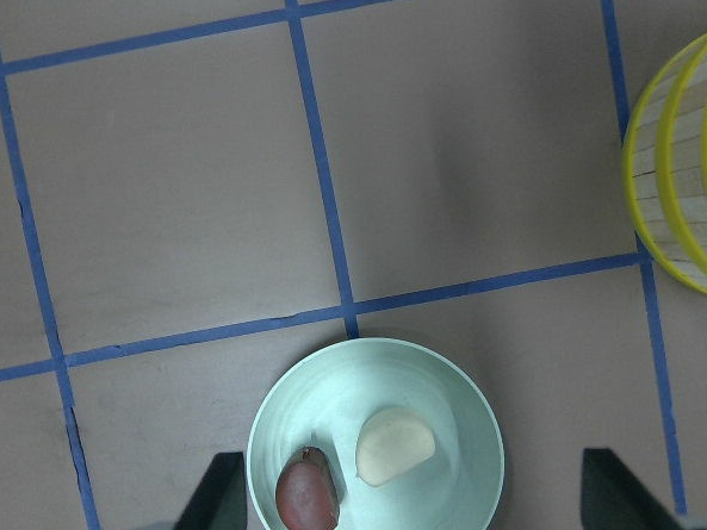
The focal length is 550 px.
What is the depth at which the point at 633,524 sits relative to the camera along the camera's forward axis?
116 mm

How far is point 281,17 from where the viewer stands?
0.43 meters

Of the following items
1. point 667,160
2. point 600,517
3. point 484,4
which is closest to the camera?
point 600,517

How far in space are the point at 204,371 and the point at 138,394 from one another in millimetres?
58

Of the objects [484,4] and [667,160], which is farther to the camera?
[484,4]

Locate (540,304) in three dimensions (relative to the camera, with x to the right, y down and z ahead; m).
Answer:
(0.151, 0.032, 0.441)

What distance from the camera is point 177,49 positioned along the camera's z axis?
441 mm

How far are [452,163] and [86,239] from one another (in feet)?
0.99

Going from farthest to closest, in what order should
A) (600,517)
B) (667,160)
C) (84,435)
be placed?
(84,435)
(667,160)
(600,517)

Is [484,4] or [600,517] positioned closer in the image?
[600,517]

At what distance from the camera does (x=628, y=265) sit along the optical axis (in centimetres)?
43.6

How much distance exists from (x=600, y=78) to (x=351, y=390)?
31.8cm

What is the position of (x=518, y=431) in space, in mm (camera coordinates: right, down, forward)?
(135, 137, 448)

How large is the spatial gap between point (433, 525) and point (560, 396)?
14.9 cm

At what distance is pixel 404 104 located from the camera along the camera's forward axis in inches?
17.15

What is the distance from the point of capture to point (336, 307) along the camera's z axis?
1.469 feet

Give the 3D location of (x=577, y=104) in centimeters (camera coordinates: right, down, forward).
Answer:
(17.7, -12.7, 43.0)

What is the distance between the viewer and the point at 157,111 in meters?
0.44

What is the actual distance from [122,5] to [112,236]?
183mm

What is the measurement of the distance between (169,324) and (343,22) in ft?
0.92

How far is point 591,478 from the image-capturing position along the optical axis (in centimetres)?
13.8

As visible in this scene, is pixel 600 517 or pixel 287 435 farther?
pixel 287 435

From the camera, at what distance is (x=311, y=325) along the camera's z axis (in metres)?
0.45
